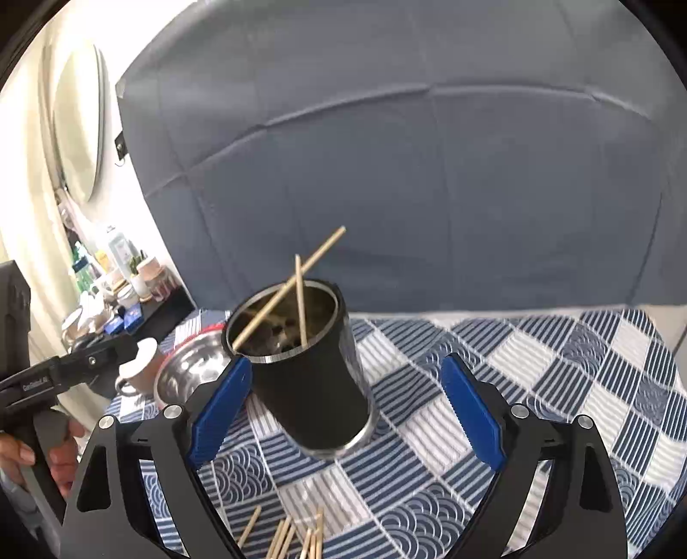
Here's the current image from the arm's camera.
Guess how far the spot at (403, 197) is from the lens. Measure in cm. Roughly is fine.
About 30 cm
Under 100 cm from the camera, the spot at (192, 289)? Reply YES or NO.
YES
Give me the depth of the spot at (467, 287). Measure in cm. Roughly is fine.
About 35 cm
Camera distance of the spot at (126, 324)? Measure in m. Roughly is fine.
About 0.46 m
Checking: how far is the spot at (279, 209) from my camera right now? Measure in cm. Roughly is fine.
About 37 cm
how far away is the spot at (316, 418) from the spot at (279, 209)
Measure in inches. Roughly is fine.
About 11 in
